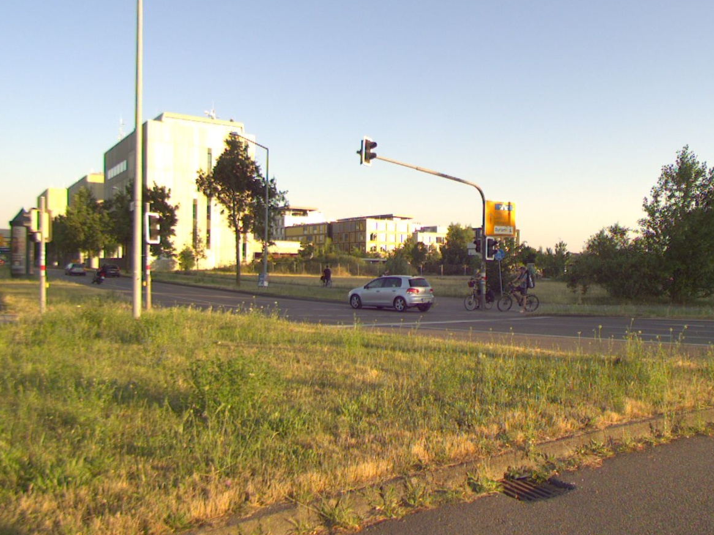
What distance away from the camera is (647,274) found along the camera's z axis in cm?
3030

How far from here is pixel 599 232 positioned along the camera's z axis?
30565 mm

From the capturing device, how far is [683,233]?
2852 cm

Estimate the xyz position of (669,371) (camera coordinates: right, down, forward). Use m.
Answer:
(3.75, 1.20, 6.99)

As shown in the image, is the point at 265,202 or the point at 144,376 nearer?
the point at 144,376

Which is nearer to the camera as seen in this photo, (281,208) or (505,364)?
(505,364)

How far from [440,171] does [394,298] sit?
5314 millimetres

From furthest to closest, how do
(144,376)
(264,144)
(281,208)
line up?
(281,208) → (264,144) → (144,376)

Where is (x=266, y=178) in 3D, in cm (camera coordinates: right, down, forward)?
(-656, -633, 4560)

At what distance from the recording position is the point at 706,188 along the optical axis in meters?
29.2

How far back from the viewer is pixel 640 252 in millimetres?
28942

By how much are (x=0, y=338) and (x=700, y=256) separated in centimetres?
2948

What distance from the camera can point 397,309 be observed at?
25369 millimetres

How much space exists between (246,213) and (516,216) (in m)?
22.8

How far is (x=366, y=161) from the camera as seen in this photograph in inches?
855

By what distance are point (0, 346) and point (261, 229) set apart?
39154 mm

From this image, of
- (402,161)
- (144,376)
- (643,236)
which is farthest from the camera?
(643,236)

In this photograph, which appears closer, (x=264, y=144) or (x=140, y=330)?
(x=140, y=330)

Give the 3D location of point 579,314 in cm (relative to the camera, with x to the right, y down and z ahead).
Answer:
(852, 173, 2262)

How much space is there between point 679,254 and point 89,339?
28310 mm

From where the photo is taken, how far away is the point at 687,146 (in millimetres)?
29479

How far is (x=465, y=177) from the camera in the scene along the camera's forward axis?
82.9 feet

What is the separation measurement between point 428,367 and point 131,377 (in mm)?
3574
